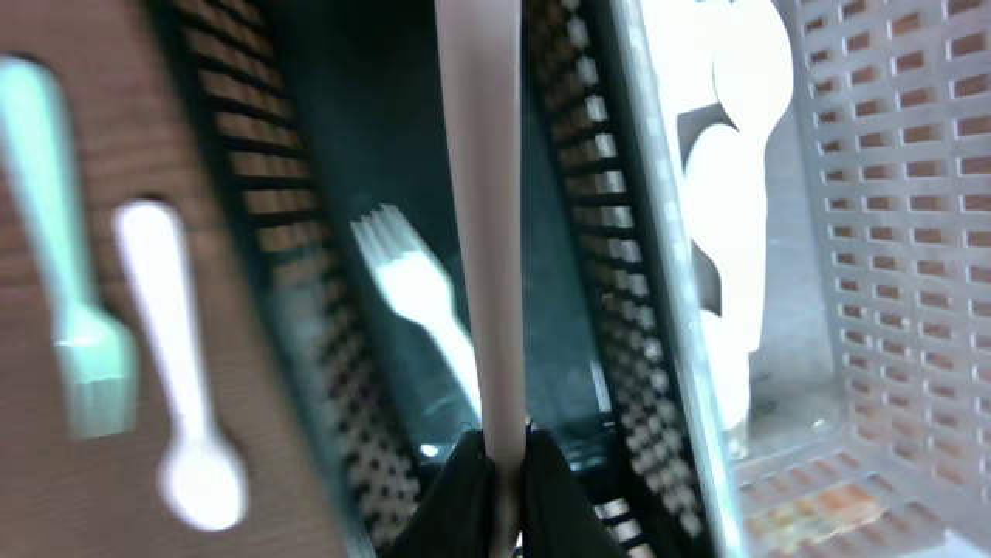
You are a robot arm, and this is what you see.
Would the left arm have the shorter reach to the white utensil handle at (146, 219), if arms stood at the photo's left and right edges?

yes

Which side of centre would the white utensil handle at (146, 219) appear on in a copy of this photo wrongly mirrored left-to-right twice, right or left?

left

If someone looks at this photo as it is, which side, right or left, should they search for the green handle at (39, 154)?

left

